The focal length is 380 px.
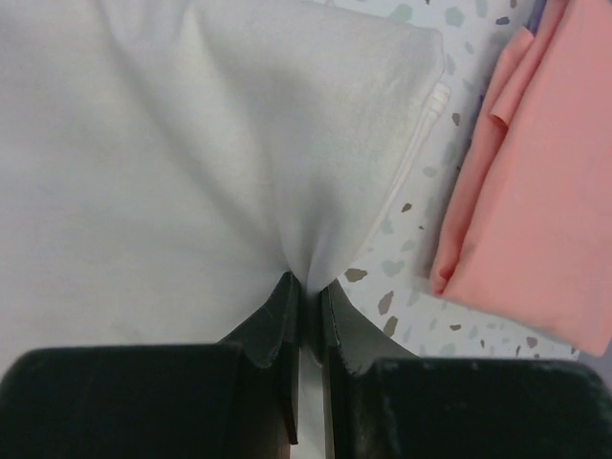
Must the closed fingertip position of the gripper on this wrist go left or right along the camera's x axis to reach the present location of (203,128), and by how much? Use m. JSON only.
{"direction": "left", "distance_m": 0.041}

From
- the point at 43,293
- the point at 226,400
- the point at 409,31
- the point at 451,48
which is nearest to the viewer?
the point at 226,400

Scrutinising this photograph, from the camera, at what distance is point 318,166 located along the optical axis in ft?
0.461

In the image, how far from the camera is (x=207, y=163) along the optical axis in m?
0.149

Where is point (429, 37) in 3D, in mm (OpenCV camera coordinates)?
(42, -71, 134)

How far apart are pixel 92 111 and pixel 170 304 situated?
8.7 cm

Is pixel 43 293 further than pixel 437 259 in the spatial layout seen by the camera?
No

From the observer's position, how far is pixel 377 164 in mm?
141

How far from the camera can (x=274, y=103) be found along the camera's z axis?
0.140 meters

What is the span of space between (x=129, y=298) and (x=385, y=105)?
0.454 feet

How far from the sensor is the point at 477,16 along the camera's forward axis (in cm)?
29.9

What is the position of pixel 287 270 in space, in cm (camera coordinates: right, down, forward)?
(-1.1, 1.5, 16.1)

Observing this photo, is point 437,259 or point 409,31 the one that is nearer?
point 409,31

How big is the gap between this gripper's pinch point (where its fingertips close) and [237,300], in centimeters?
4.1

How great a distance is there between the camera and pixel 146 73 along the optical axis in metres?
0.141

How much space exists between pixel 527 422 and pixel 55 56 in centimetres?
17.8

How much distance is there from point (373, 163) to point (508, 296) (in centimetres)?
22.3

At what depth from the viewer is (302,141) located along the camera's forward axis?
5.54 inches

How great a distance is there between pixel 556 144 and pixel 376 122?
8.79 inches

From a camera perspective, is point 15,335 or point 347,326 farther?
point 15,335

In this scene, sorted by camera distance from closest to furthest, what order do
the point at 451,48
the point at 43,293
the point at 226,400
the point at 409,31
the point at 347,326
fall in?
the point at 226,400 → the point at 347,326 → the point at 409,31 → the point at 43,293 → the point at 451,48

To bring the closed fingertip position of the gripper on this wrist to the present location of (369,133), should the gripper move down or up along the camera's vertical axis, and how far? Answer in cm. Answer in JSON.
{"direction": "up", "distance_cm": 5.5}

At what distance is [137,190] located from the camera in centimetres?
15.7

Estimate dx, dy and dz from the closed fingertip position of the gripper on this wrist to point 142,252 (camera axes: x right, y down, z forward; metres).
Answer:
(-0.074, -0.010, 0.016)

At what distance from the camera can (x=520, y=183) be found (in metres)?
0.279

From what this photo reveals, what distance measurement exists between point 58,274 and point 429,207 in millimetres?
256

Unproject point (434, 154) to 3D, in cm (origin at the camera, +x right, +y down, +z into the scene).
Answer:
(9.7, -6.5, 30.2)
